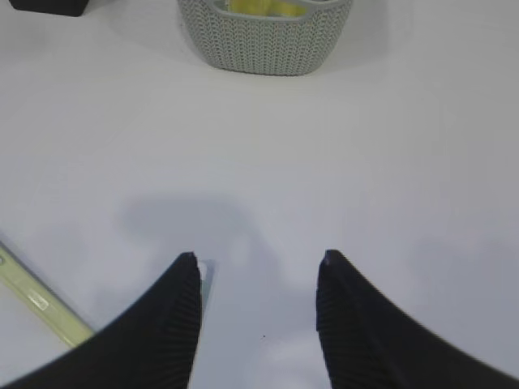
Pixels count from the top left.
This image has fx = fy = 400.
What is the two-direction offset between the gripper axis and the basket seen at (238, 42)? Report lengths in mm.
It's 10 millimetres to the left and 39 millimetres up.
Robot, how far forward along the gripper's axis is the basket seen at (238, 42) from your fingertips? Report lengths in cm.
About 25.4 centimetres, forward only.
